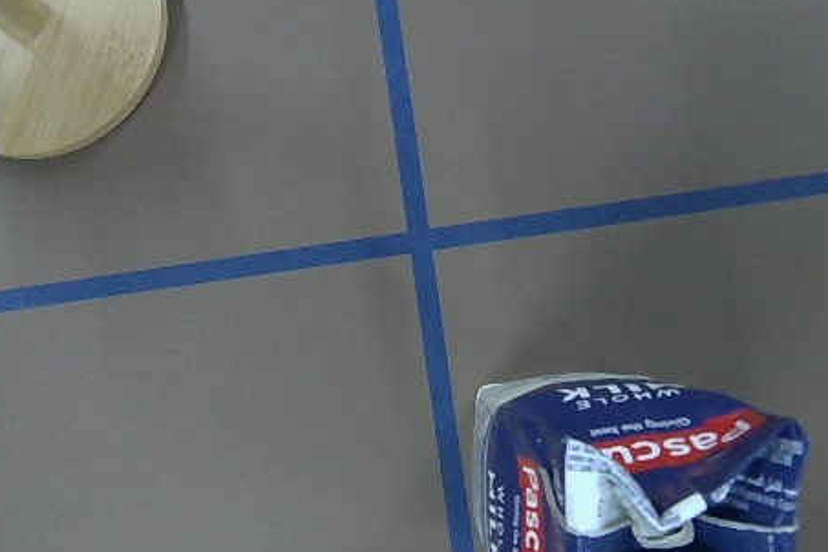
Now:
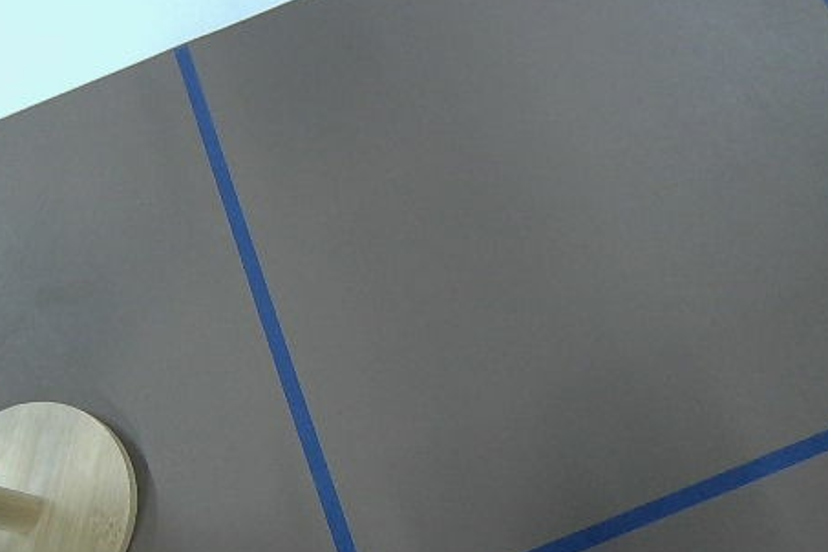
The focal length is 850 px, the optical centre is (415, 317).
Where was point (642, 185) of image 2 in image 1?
out of view
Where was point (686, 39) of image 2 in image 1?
out of view
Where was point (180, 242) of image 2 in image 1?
out of view
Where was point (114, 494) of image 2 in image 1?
[140, 20]
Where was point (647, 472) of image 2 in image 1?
[778, 146]
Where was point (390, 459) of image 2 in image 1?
[481, 61]
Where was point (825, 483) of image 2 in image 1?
out of view
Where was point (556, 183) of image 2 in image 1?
out of view
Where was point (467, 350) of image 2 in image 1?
out of view
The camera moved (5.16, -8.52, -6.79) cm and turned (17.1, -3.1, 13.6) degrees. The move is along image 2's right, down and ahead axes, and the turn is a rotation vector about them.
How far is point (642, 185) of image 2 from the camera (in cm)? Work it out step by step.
Same point in image 1: out of view, so can't triangulate
Estimated depth: about 51.1 cm
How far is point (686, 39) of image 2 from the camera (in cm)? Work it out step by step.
Same point in image 1: out of view, so can't triangulate
Estimated depth: about 53.9 cm
